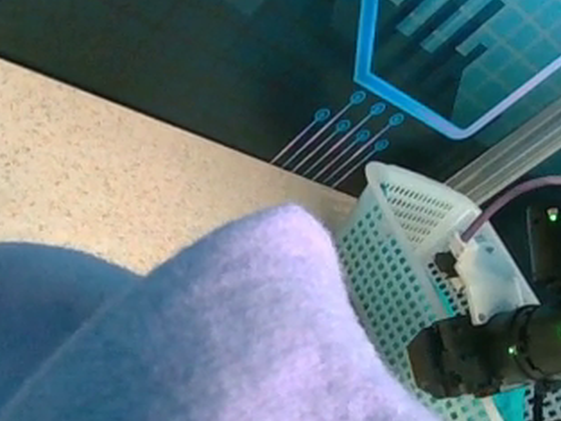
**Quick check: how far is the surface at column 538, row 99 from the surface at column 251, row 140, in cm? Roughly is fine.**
roughly 36 cm

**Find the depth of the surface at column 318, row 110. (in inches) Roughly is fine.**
30 in.

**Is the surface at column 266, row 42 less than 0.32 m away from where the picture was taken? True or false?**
false

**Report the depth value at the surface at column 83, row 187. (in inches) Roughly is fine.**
Maybe 22 in.

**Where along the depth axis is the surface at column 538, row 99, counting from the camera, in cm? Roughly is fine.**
Roughly 86 cm from the viewpoint.

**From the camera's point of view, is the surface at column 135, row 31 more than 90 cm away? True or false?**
false

